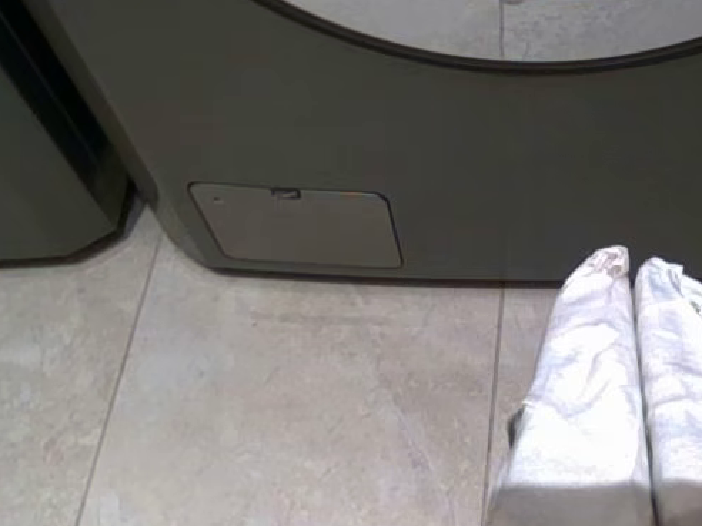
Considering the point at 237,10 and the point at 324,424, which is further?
the point at 324,424

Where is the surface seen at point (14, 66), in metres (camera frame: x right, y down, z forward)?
(-0.241, -0.143, 0.773)

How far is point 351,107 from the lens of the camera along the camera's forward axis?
67.7 cm

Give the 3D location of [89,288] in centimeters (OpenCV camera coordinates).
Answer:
(-23.6, 2.7, 93.8)

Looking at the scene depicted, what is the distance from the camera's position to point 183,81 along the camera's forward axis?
68.7 cm

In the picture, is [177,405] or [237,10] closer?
[237,10]

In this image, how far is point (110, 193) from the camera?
92.1cm

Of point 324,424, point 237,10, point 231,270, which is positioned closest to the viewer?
point 237,10

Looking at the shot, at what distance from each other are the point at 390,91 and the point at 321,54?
2.04 inches

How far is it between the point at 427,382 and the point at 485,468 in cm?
9.6

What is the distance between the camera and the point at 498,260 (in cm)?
81.5

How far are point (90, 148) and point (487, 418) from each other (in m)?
0.414

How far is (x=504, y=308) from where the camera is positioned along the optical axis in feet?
2.796

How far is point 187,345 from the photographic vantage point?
890mm

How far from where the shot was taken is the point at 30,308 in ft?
3.074

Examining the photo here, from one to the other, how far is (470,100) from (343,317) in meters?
0.293

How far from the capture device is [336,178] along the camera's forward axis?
75.2cm

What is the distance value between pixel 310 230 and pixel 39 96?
0.745 feet

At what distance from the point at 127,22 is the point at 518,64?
0.249m

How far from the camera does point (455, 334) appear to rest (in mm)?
848

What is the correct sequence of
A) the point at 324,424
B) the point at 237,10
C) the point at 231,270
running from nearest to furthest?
1. the point at 237,10
2. the point at 324,424
3. the point at 231,270

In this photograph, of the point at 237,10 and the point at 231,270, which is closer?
the point at 237,10

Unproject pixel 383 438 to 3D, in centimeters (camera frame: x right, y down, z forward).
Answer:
(2.9, 15.1, 80.7)
